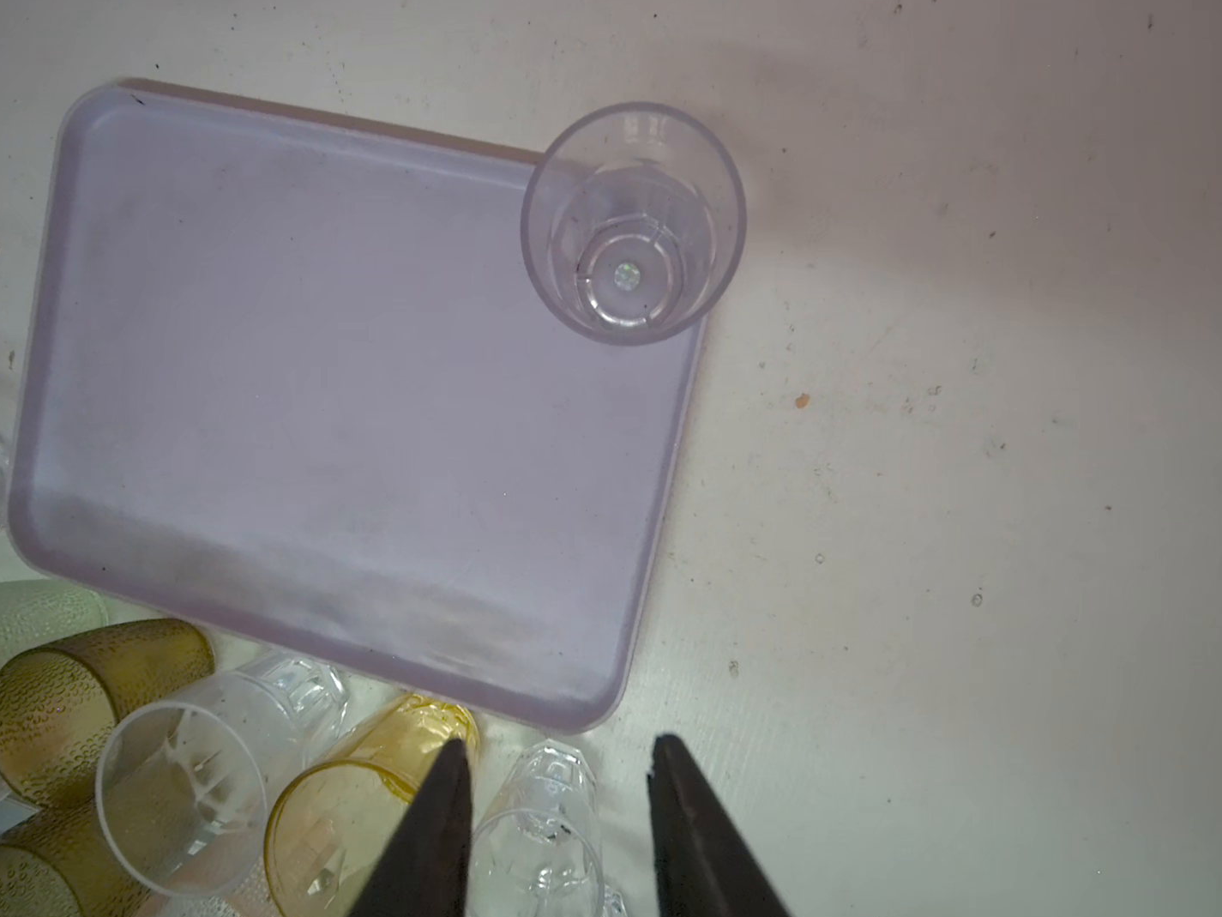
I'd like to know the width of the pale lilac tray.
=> 0.382 m
